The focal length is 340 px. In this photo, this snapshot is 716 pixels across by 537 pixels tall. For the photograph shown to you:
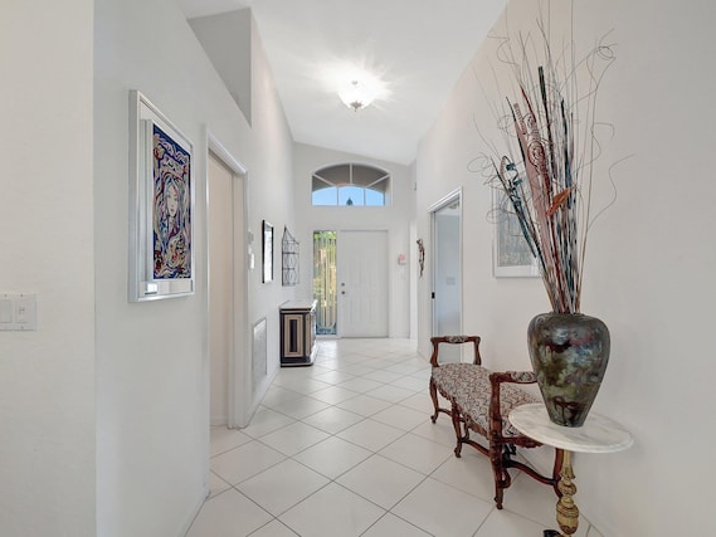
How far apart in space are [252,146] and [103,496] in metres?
2.84

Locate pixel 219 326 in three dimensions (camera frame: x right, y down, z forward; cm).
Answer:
(-117, 49, 295)

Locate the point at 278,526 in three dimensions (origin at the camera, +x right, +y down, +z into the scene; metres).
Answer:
(-0.40, 1.31, 1.76)

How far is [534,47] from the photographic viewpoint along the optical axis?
224 centimetres

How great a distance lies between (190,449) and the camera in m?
1.84

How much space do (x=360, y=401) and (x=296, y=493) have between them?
59.2 inches

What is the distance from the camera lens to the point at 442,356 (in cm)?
484

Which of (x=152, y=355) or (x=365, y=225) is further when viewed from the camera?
(x=365, y=225)

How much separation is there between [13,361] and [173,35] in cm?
150

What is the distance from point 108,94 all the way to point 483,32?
291 centimetres

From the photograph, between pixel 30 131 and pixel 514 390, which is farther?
pixel 514 390

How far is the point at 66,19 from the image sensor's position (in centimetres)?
111

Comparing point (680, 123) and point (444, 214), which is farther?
point (444, 214)

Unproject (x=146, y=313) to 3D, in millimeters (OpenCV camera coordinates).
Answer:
(-849, 182, 1407)

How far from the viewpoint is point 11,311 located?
109cm

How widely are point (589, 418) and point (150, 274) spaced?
1949 millimetres

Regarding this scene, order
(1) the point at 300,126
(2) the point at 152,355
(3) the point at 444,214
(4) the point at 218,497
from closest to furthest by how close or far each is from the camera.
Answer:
1. (2) the point at 152,355
2. (4) the point at 218,497
3. (3) the point at 444,214
4. (1) the point at 300,126

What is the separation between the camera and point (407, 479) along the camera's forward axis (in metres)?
2.15

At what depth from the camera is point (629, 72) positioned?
1.50 meters

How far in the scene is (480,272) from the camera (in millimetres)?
3089

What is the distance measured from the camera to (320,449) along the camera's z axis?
2.54m

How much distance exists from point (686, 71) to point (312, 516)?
259 cm

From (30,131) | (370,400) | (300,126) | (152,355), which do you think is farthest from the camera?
(300,126)
